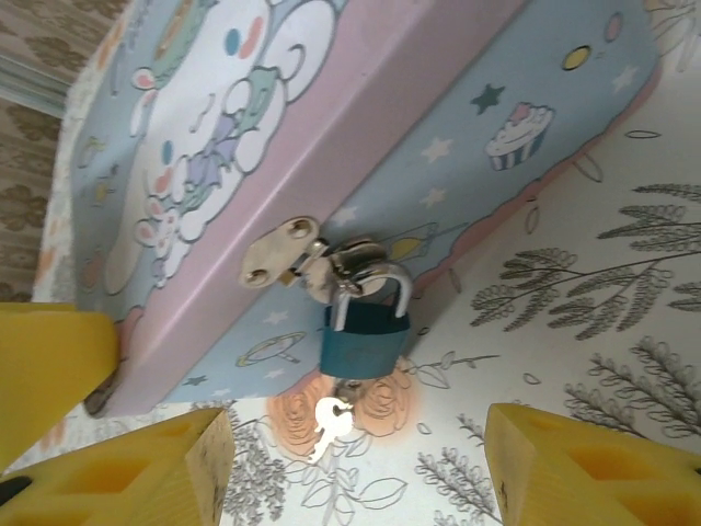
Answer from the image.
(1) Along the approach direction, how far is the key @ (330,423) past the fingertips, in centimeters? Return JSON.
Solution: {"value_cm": 5}
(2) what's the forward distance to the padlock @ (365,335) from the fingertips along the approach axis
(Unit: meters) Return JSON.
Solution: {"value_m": 0.03}
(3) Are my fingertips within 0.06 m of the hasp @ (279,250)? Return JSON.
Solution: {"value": true}
